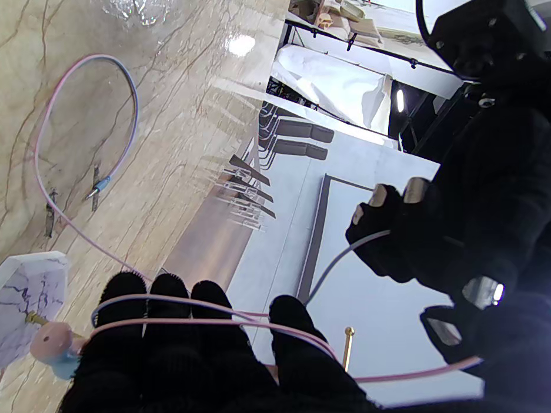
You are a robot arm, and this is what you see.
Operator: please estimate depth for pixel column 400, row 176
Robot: 128.9 cm
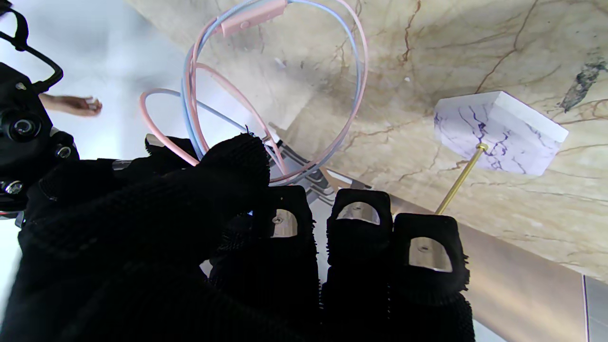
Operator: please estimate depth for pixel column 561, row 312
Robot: 36.0 cm
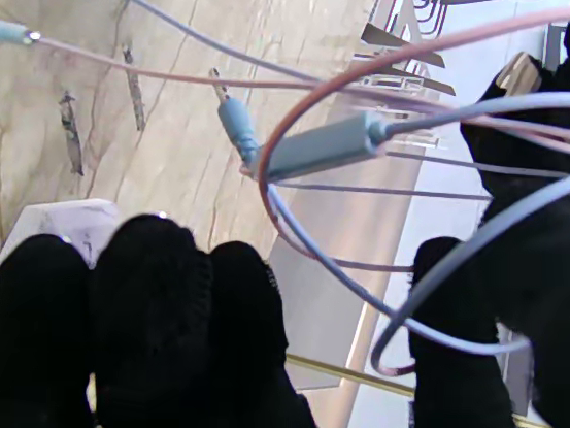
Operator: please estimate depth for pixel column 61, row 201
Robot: 27.3 cm
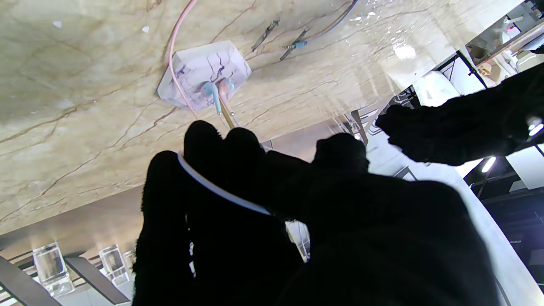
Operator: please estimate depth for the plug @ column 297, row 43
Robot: 27.8 cm
